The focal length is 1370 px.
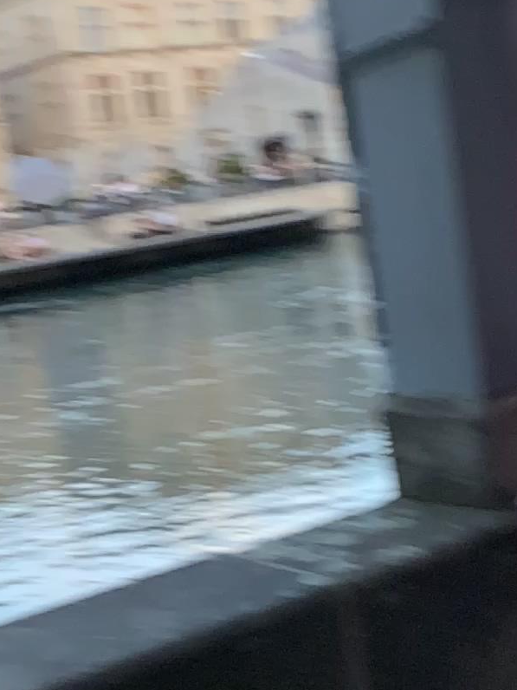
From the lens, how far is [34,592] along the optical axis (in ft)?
8.47

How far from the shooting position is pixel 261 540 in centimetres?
271

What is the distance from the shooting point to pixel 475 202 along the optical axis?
9.12ft

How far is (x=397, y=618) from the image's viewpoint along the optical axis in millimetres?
2546

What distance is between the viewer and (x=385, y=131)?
2.79 metres

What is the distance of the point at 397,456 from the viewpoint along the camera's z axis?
2943 mm
